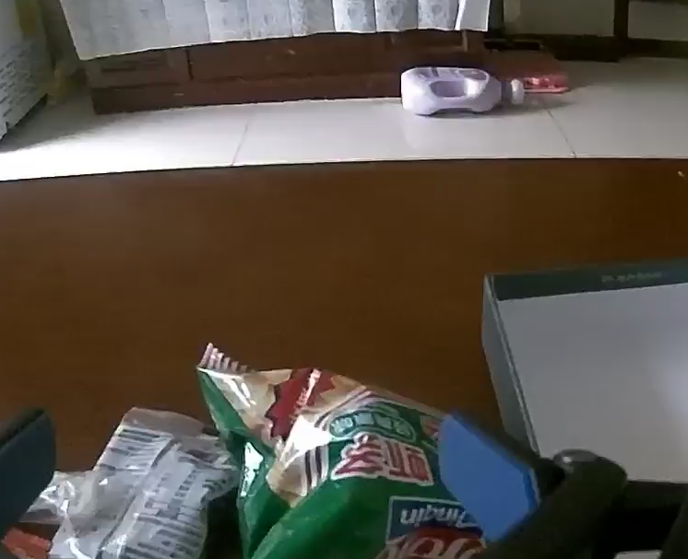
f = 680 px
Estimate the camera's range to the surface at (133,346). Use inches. Roughly 14.4in from the viewpoint.
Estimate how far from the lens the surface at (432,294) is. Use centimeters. Looks like 39.2cm.
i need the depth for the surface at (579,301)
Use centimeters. Looks like 35.1cm.
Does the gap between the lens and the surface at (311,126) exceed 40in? Yep
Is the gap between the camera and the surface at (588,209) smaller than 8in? Nope
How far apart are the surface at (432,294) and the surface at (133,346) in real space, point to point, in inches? That's roughly 6.7in.
